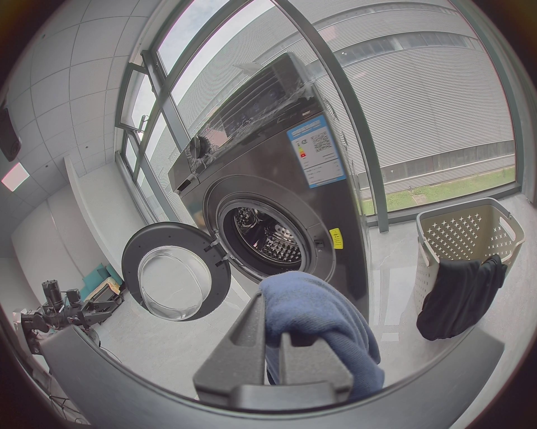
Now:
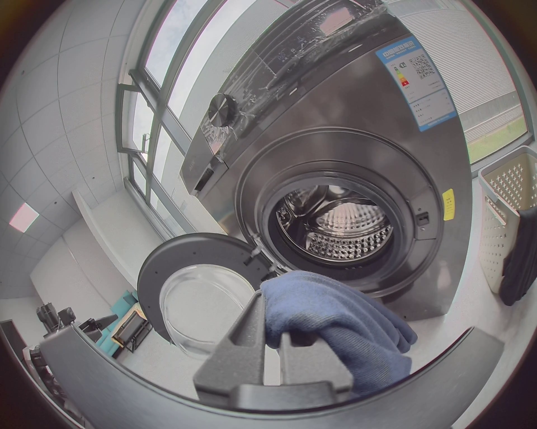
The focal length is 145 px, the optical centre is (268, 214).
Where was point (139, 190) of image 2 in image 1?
[128, 166]
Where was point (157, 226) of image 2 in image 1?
[140, 204]
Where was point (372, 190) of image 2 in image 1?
[284, 219]
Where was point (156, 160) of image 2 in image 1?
[149, 142]
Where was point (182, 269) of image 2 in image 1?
[159, 247]
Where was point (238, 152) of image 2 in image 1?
[206, 175]
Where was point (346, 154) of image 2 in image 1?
[267, 193]
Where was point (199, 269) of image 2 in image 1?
[172, 249]
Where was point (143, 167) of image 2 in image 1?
[137, 145]
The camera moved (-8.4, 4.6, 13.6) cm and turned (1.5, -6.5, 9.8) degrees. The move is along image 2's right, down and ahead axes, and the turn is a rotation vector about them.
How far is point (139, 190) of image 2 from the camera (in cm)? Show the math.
Same point in image 1: (128, 166)
Lens distortion: too large to triangulate
Depth ≈ 298.1 cm
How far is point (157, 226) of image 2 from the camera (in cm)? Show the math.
Same point in image 1: (140, 204)
Lens distortion: too large to triangulate
Depth ≈ 303.2 cm
